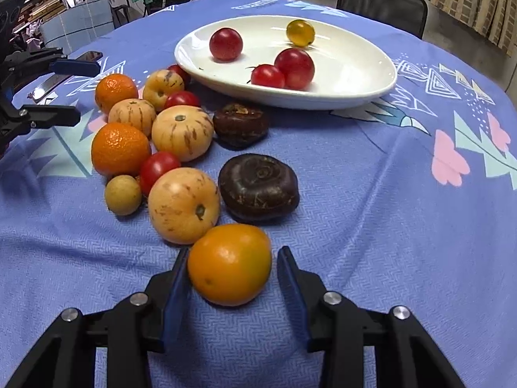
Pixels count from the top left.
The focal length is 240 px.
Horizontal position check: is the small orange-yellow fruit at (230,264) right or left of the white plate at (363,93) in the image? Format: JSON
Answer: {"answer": "left"}
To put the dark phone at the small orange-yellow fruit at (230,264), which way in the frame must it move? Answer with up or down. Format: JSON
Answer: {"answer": "down"}
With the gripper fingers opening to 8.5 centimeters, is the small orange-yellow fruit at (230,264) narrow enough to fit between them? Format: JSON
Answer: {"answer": true}
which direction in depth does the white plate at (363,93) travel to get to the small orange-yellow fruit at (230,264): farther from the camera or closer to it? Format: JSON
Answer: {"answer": "closer"}
